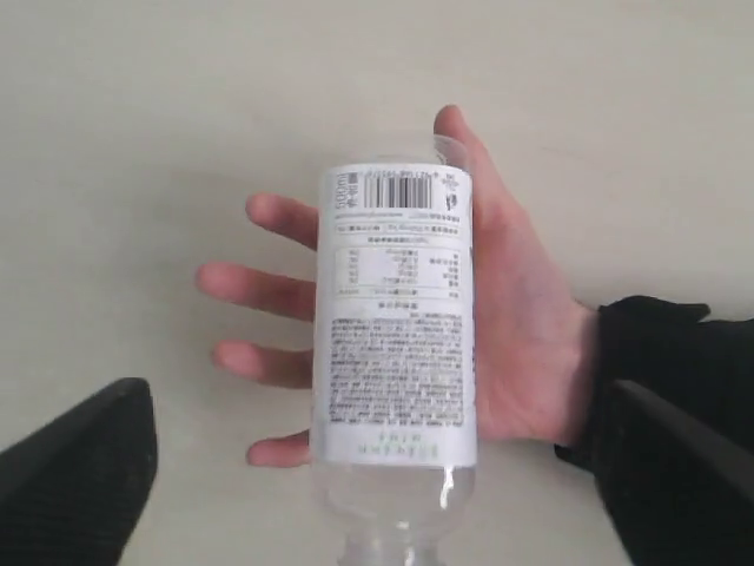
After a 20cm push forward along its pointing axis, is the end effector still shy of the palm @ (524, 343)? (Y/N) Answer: N
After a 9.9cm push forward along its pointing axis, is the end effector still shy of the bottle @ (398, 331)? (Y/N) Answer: N
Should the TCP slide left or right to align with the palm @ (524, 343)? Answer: right
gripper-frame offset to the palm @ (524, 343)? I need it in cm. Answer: 5.9 right, 3.5 down, 9.4 forward
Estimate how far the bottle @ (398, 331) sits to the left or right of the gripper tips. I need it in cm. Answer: 0.8 right
